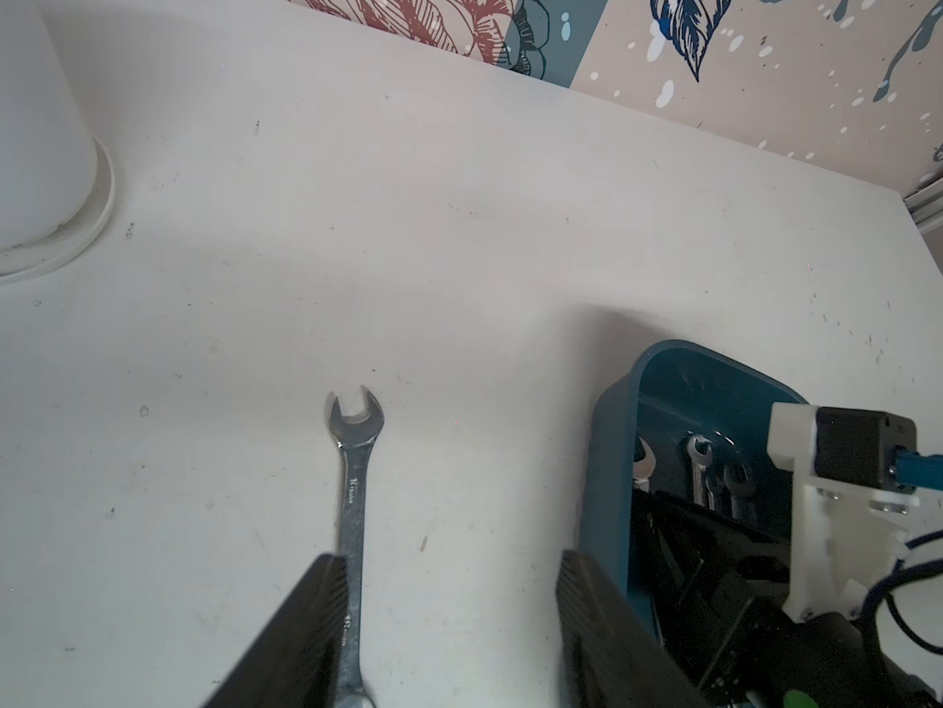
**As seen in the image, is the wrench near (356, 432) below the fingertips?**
no

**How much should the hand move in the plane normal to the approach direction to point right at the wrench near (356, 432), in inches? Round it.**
left 2 in and down 4 in

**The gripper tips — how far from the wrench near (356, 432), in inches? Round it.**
approx. 7 in

